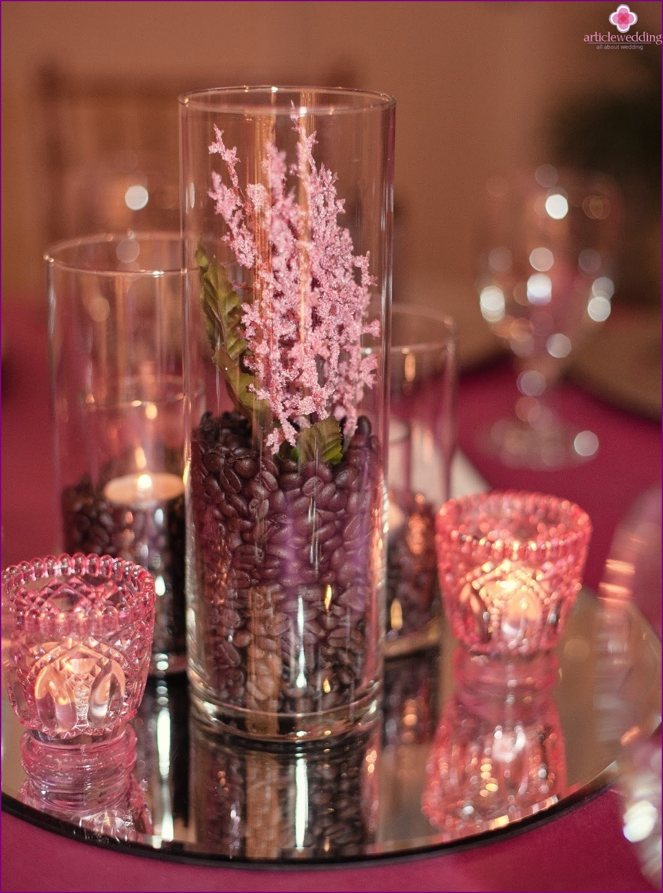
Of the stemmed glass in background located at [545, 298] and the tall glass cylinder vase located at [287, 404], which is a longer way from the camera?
the stemmed glass in background
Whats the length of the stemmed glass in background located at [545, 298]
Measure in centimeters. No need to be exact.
19 cm
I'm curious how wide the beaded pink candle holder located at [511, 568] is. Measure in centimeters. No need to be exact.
6 cm
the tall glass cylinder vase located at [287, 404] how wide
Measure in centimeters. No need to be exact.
7 cm
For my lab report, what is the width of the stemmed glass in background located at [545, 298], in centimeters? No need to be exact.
8 cm
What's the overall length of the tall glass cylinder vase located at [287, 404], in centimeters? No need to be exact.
24 cm
